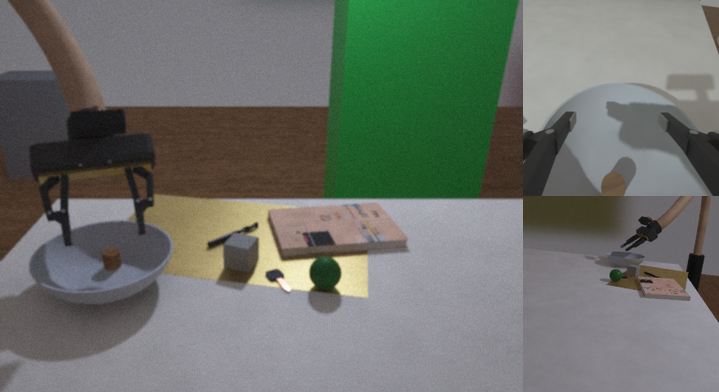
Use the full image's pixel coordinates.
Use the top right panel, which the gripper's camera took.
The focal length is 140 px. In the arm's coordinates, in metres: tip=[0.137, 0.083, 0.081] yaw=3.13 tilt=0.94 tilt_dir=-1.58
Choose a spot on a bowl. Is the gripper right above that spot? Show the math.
Bowl: at (624, 149)
Spot straight below the gripper: (613, 144)
Error right in the picture ~ 0.014 m
Error up in the picture ~ -0.006 m
Picture right, in the arm's axes = (cos(yaw), sin(yaw)) = (cos(3.13), sin(3.13)) = (-1.000, 0.012)
Picture up, in the arm's axes = (-sin(yaw), cos(yaw)) = (-0.012, -1.000)
Move = error right * picture right + error up * picture up = 0.014 * (-1.000, 0.012) + (-0.006) * (-0.012, -1.000) = (-0.014, 0.006) m
Target = tip + move = (0.137, 0.083) + (-0.014, 0.006) = (0.123, 0.089) m
Length of the move = sqrt((-0.014)**2 + 0.006**2) = 0.015 m
Lined up (within 0.02 m)? 0.015 < 0.02, so yes
